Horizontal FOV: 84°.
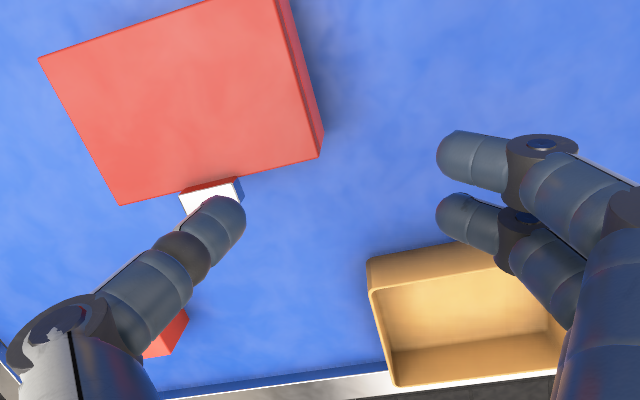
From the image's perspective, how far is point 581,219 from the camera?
72 millimetres

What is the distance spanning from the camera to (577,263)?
0.085 metres

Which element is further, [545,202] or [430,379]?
[430,379]

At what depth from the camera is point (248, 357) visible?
16.73 inches

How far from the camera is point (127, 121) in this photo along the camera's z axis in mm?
241

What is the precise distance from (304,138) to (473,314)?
0.883 ft

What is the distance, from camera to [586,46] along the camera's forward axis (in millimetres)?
263

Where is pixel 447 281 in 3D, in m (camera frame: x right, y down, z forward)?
(0.128, 0.082, 0.355)

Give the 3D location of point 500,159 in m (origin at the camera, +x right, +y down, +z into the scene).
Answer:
(0.048, -0.011, 0.095)

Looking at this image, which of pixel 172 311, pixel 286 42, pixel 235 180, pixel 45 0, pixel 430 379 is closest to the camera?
pixel 172 311

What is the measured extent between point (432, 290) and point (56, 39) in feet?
1.318

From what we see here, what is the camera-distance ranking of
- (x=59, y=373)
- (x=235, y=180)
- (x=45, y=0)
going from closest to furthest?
(x=59, y=373) → (x=235, y=180) → (x=45, y=0)

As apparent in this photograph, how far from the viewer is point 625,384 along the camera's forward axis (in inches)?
1.55

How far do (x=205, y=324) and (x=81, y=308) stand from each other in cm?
35.6

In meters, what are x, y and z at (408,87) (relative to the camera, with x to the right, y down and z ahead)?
(0.071, -0.090, 0.283)

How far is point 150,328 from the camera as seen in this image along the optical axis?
0.289 ft

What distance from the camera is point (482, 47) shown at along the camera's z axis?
0.268 m

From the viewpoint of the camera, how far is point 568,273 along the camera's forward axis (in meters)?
0.084

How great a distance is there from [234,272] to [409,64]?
26.0 cm

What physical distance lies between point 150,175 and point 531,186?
0.803 ft

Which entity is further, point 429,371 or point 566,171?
point 429,371

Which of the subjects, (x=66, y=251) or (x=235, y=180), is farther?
(x=66, y=251)

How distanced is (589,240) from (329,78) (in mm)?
243
